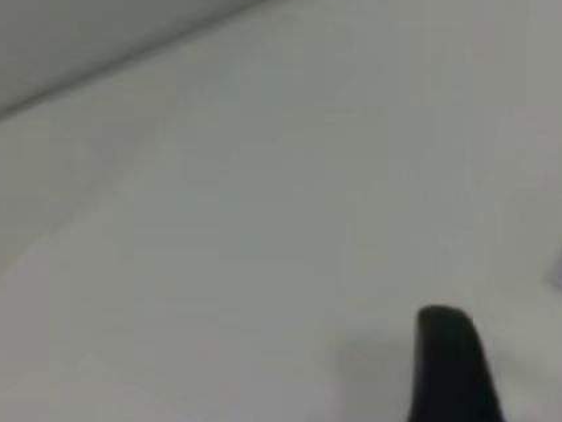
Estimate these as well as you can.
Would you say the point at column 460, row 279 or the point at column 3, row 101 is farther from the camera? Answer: The point at column 3, row 101.
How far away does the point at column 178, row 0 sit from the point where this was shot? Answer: 27.3 in.
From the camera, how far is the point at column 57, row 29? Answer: 26.3 in.
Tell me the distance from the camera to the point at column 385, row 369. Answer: 25.0 in.
